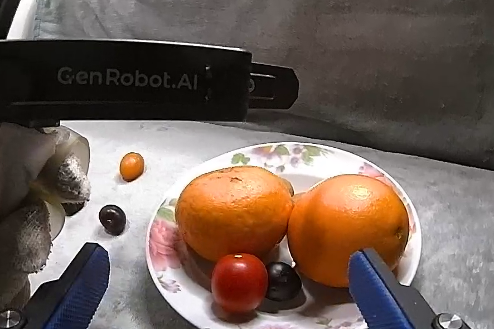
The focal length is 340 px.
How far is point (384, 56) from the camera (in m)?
0.27
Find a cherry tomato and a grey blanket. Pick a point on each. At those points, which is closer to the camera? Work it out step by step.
Cherry tomato: at (238, 276), depth ≈ 16.9 cm
Grey blanket: at (417, 50), depth ≈ 25.3 cm
Compare the depths: 16.9 < 25.3
Answer: cherry tomato
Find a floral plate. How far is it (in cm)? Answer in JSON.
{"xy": [324, 317], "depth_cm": 16.7}
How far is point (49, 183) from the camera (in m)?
0.13
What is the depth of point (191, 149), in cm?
35.6
